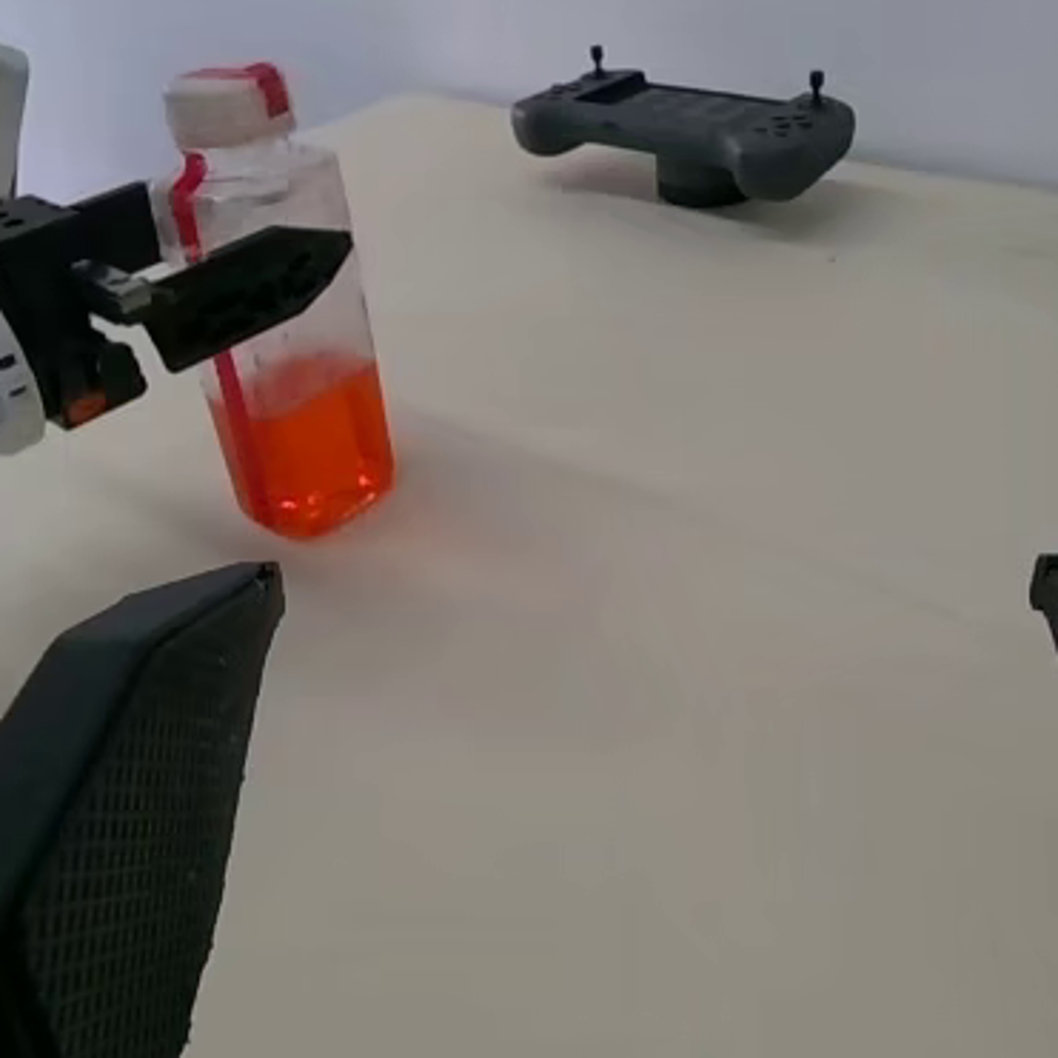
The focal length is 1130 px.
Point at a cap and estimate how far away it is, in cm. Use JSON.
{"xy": [223, 106], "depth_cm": 33.4}
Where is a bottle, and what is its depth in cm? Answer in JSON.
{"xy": [292, 397], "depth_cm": 38.4}
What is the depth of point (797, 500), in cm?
40.9
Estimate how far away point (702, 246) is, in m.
0.616
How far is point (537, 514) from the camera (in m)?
0.415
